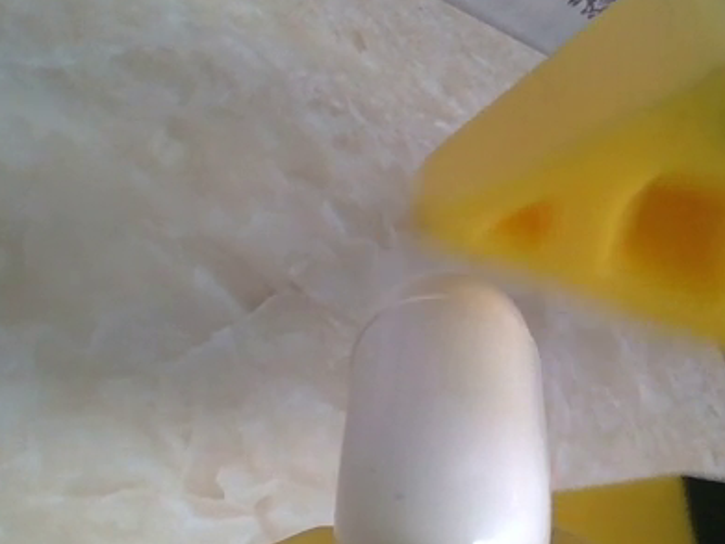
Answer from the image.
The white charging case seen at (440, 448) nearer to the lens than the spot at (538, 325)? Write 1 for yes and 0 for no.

1

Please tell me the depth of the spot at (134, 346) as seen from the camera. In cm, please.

around 24.7 cm

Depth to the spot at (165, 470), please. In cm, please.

around 23.3 cm

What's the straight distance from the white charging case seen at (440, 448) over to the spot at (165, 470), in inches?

around 7.5 in

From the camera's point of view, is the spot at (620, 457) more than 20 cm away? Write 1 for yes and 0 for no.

1

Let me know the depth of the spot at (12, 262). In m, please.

around 0.234 m

